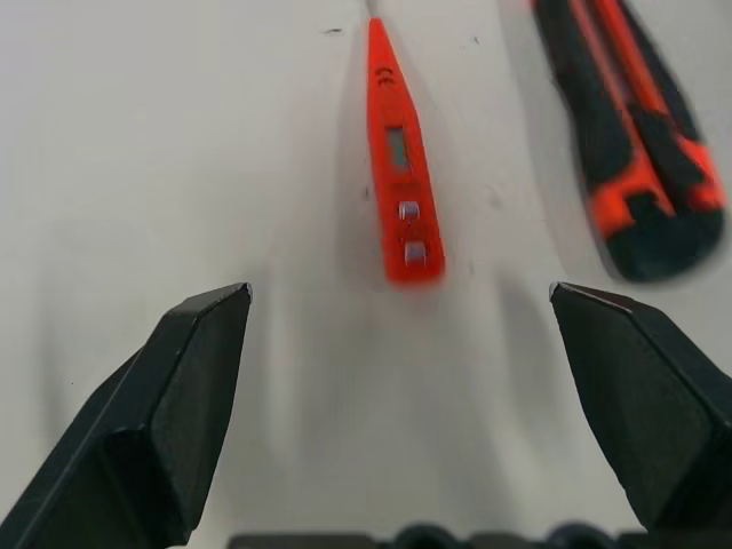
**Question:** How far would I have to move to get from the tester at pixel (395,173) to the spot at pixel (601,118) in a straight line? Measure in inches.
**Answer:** Estimated: 2.8 inches.

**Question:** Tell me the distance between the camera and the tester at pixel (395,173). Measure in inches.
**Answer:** Looks like 5.3 inches.

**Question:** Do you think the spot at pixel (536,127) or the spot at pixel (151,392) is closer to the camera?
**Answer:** It's the spot at pixel (151,392).

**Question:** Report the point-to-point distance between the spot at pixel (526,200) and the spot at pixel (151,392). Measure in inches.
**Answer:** Straight line: 4.7 inches.

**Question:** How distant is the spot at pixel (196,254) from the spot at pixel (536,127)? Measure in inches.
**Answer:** About 4.6 inches.

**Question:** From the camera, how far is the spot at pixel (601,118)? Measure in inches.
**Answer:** Looks like 5.7 inches.

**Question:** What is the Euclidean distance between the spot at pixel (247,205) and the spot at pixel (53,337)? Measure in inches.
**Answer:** That's roughly 2.6 inches.

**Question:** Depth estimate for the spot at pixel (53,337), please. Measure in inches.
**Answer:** Roughly 5.0 inches.

